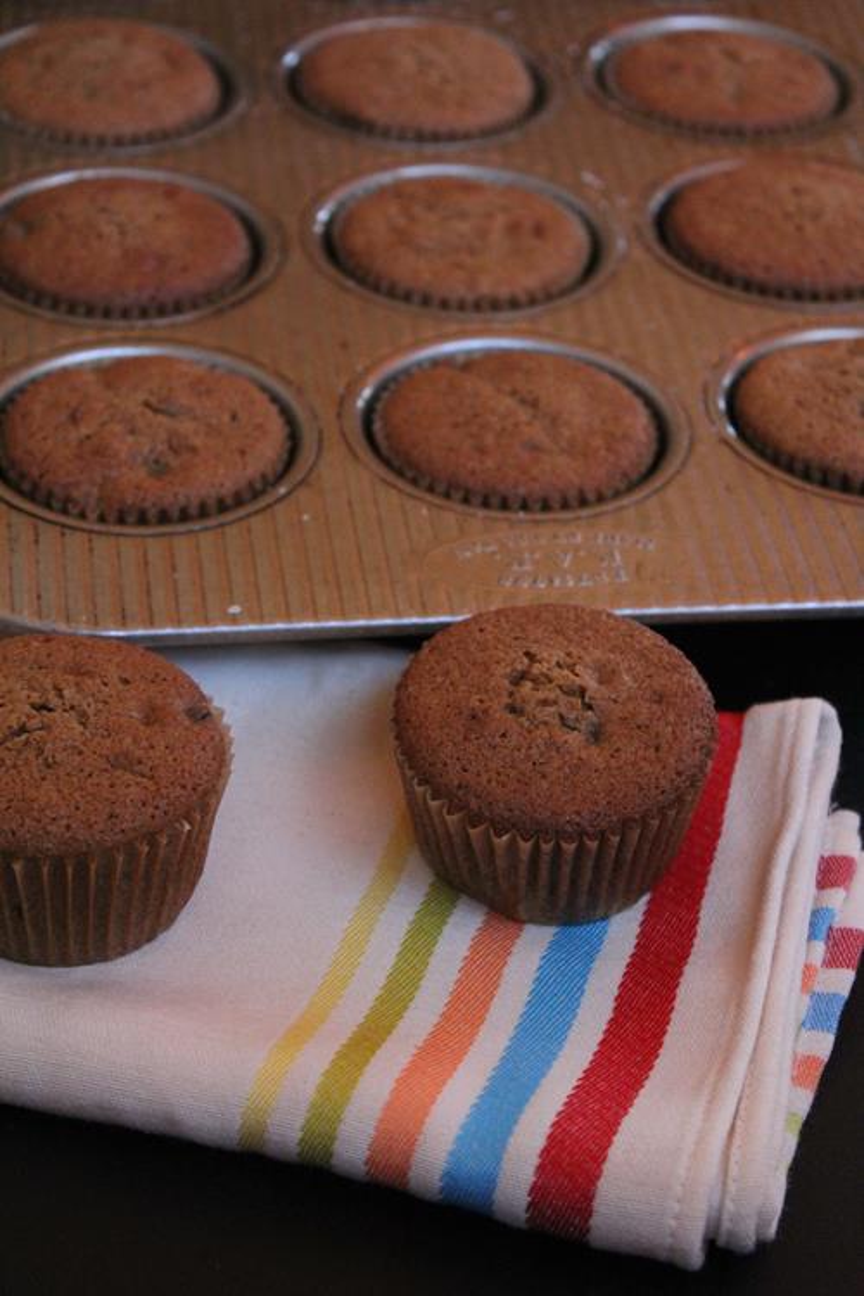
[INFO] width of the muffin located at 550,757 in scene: 7 centimeters.
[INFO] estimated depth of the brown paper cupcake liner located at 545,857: 60 centimeters.
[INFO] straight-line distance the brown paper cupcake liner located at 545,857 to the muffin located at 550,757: 2 centimeters.
